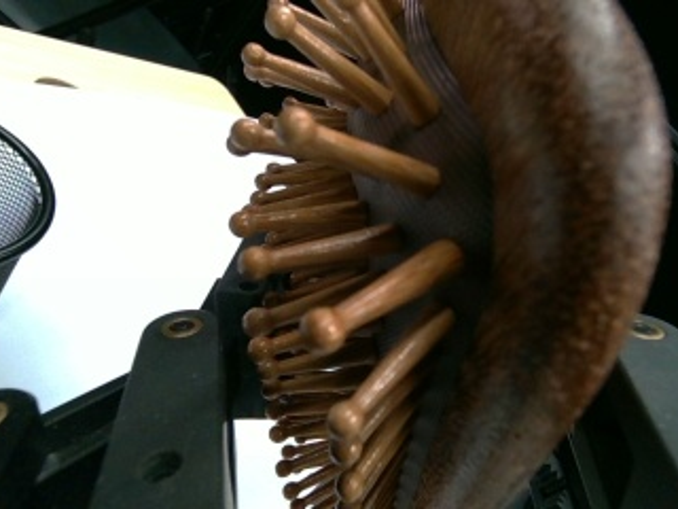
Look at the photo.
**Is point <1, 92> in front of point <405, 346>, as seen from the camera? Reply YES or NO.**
NO

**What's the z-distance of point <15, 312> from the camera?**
Approx. 27 centimetres

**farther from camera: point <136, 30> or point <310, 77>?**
Point <136, 30>

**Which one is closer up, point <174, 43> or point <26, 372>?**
Point <26, 372>

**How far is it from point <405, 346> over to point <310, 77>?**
Approx. 5 centimetres

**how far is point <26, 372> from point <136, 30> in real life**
Approx. 86 centimetres

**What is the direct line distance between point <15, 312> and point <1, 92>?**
Approx. 19 centimetres

